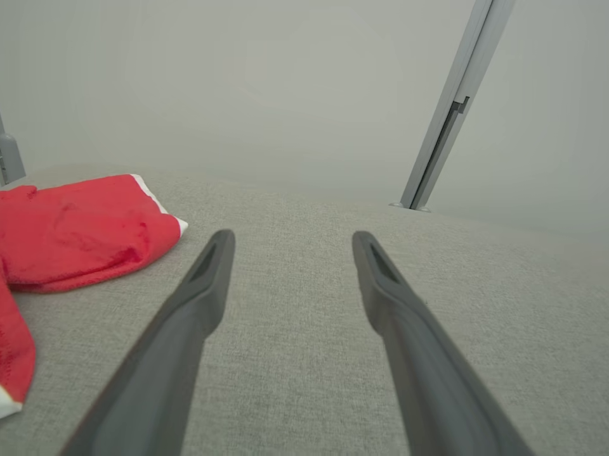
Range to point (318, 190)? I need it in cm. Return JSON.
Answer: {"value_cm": 76.3}
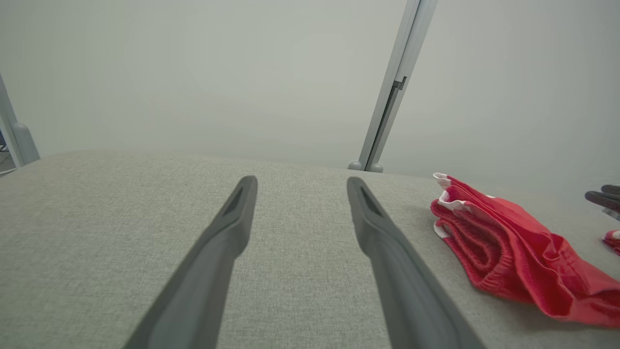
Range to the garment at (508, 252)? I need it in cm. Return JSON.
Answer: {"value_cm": 21.2}
